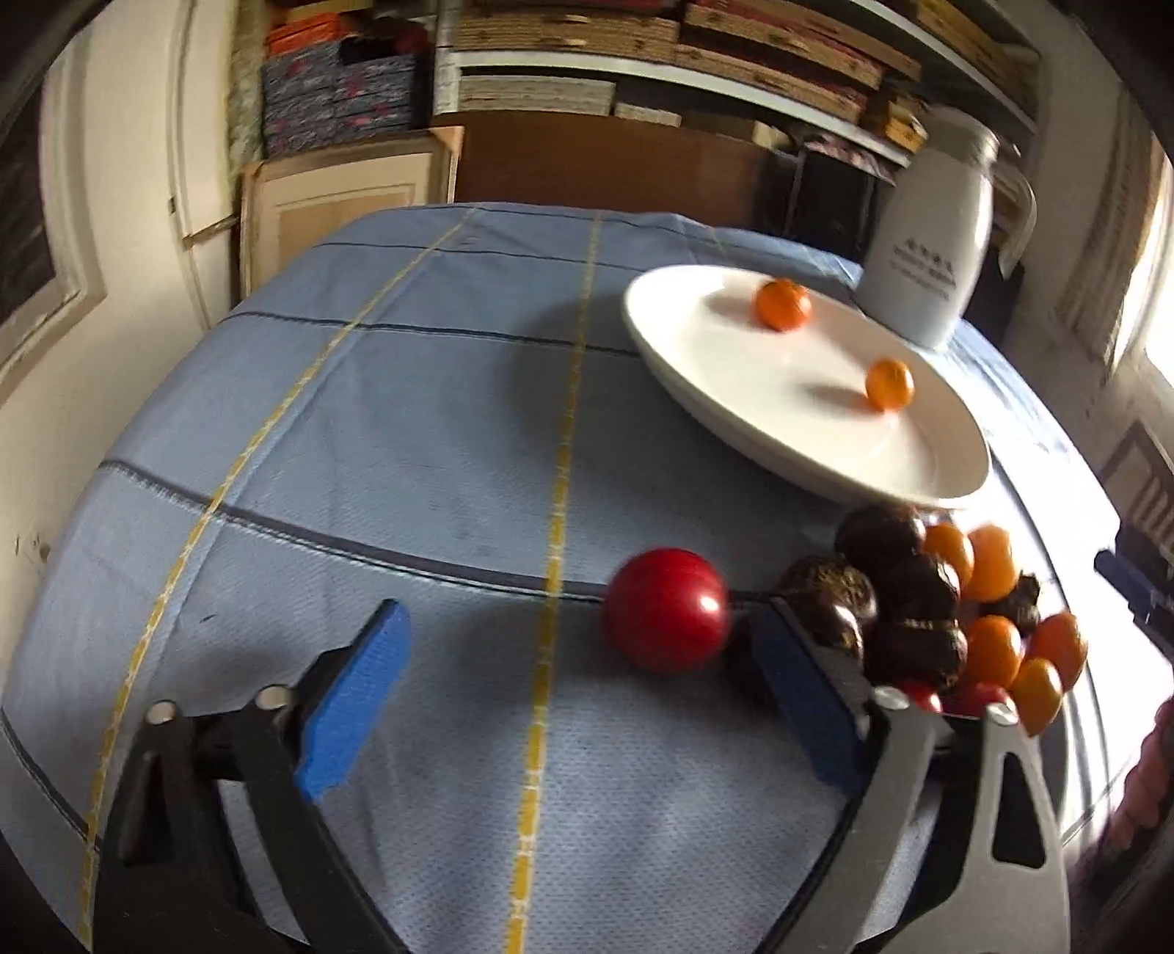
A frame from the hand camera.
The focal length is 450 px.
> If this photo is mirrored horizontally, which side of the red apple will the white thermos jug be on, right or left?
a) left
b) right
a
> Which way should a virtual pan shift the view, right or left, so that the white thermos jug drifts toward the centre?
a) right
b) left
a
